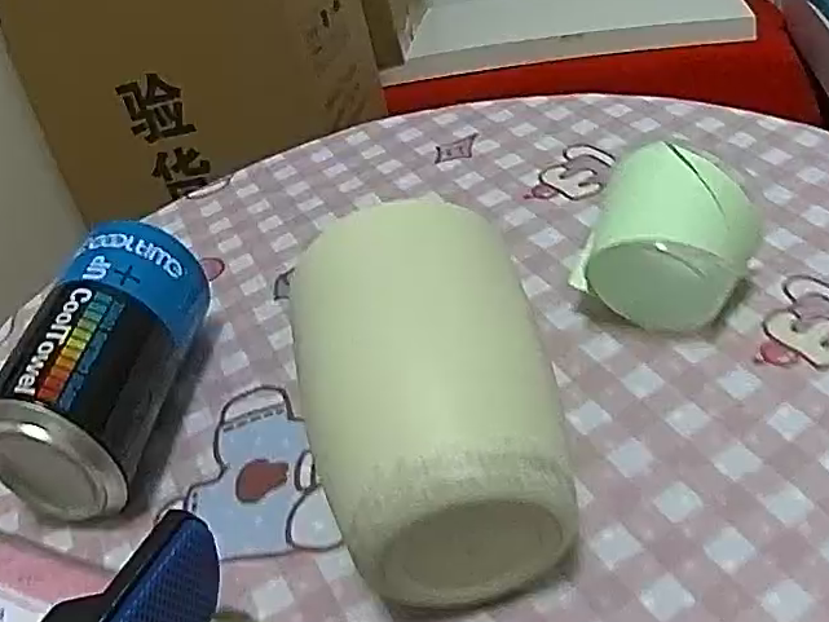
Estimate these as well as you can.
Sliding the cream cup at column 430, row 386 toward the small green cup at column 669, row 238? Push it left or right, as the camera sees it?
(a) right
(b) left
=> (a)
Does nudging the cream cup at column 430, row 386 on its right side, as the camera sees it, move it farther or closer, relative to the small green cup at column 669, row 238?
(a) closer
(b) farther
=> (b)
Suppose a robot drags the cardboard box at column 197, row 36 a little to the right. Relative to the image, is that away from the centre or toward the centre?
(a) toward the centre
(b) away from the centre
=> (a)
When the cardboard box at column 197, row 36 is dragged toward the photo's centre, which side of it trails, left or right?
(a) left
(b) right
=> (a)
